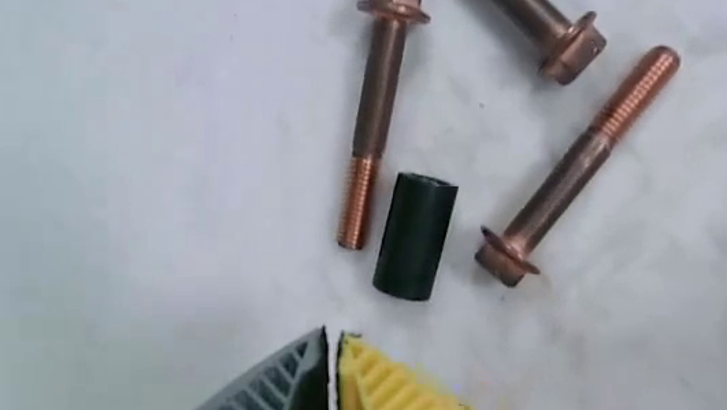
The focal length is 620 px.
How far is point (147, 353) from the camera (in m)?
0.204
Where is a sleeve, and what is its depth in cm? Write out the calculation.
Pixel: (416, 236)
Opposite edges: (398, 298), (429, 175)
Span in the image = √((429 - 398)² + (298 - 175)²) = 127 px
Physical span ≈ 3.5 cm
Distance = focal length × physical span / span in the image = 620 × 3.5 / 127 = 17.1 cm
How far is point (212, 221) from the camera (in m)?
0.193
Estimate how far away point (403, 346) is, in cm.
19.1
